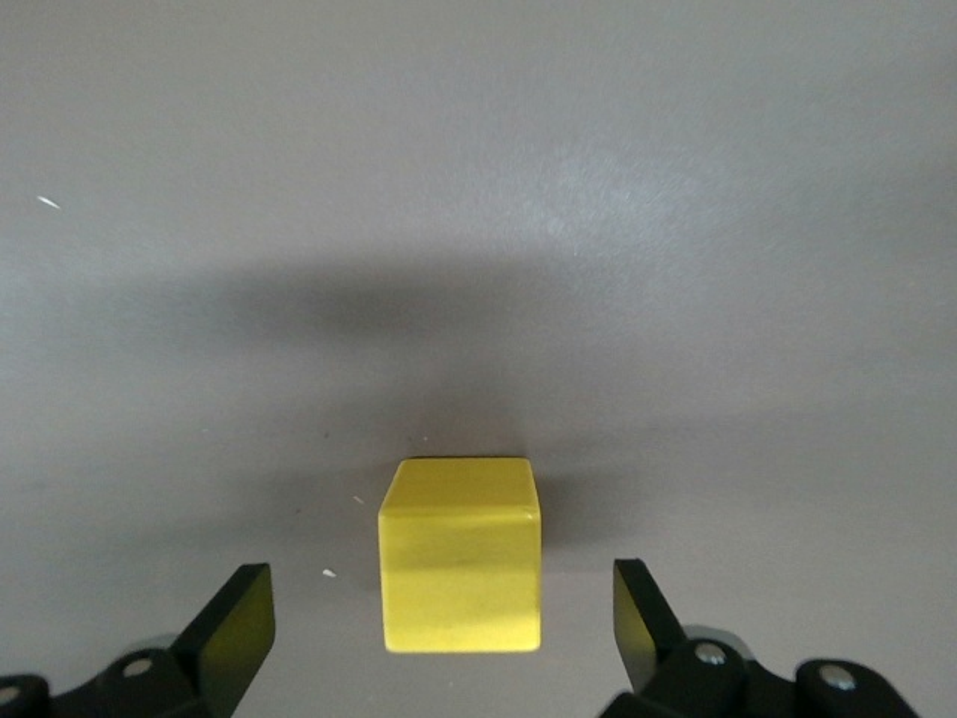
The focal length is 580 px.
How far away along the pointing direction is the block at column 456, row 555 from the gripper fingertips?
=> ~0.6 in
